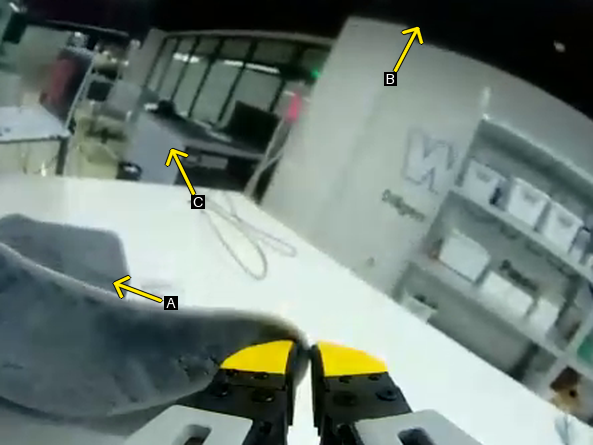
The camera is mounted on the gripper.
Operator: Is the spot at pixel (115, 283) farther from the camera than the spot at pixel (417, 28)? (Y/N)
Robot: N
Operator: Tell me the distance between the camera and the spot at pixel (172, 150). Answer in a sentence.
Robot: The spot at pixel (172, 150) sits about 7.5ft away.
